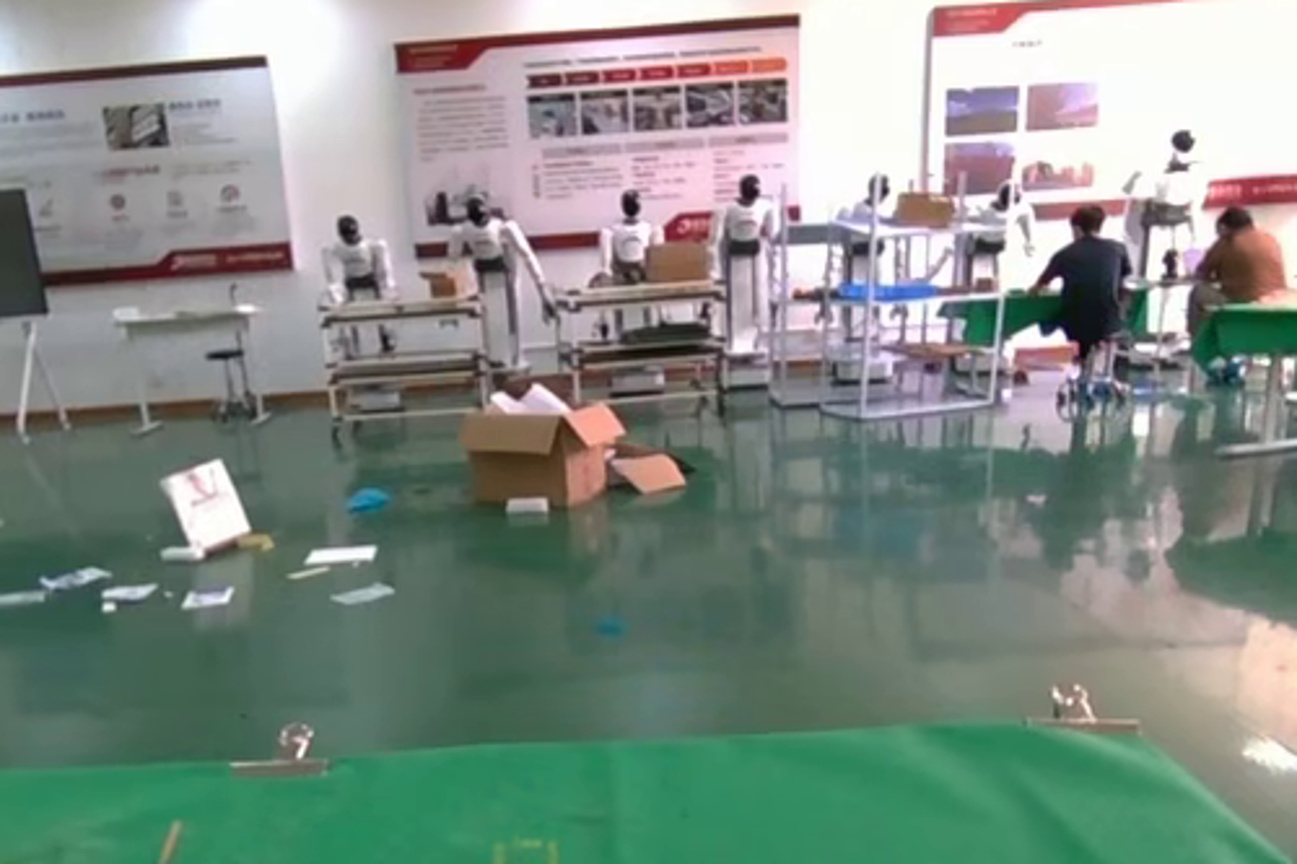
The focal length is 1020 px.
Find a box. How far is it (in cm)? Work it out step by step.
Pixel: (522, 452)
Edge pixels: (471, 460), (604, 454)
Size in pixels = sqrt((604 - 471)^2 + (460 - 454)^2) = 133 px
Physical size: about 55.9 cm
Depth = focal length * physical size / size in pixels = 1020 * 55.9 / 133 = 428.7 cm
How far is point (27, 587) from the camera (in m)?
3.825
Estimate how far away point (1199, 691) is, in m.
2.743
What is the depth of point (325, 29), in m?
6.289
